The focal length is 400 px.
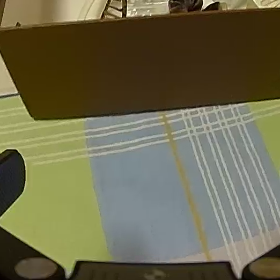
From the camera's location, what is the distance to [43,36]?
0.815 feet

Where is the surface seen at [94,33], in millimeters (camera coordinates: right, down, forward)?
(-29, -68, 249)

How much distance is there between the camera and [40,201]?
31.3 cm

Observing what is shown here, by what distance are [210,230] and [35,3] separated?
262 mm

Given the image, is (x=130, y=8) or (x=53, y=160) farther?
(x=130, y=8)

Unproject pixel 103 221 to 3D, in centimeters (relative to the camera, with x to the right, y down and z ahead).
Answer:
(-2.8, 6.4, 30.6)

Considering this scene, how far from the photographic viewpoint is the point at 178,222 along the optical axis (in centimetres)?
30.3

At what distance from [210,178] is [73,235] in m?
0.117

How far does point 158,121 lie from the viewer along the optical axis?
344mm

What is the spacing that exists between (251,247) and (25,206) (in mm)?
177

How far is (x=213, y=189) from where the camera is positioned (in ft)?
1.032

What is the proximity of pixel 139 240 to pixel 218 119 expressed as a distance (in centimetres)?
12.4

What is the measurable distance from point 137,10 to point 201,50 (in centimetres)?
13.8

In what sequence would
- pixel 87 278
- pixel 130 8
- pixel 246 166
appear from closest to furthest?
pixel 87 278 → pixel 246 166 → pixel 130 8

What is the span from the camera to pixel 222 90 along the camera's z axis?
1.069ft

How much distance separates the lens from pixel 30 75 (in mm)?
287

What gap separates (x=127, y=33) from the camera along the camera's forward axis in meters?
0.253

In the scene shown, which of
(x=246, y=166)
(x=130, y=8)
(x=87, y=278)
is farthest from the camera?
(x=130, y=8)

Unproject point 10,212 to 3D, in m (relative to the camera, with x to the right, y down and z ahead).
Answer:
(-0.104, 0.061, 0.308)

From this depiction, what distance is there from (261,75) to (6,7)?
0.673 feet

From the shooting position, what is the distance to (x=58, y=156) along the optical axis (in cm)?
33.1

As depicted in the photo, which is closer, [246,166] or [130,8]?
[246,166]
